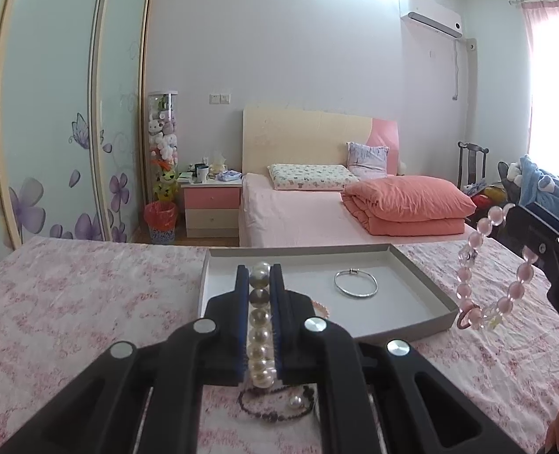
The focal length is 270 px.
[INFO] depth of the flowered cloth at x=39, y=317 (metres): 0.24
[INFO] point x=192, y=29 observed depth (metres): 1.75
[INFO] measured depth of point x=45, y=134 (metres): 0.79
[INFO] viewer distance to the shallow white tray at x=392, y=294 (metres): 0.38
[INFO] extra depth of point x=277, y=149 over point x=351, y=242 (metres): 0.97
